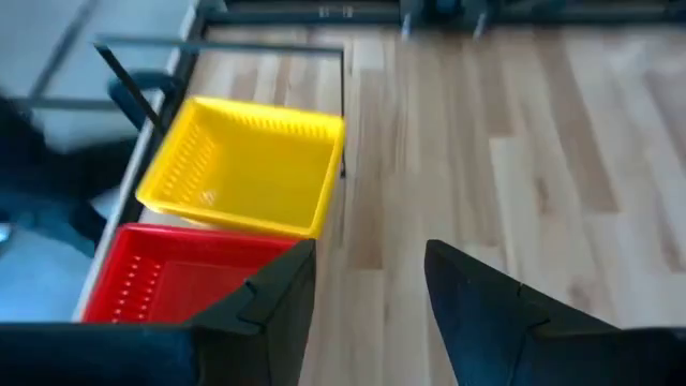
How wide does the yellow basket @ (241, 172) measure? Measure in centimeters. Looks like 15.8 cm.
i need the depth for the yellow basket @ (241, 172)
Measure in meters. Approximately 0.368 m.
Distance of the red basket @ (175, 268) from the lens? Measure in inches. It's roughly 13.3 in from the lens.
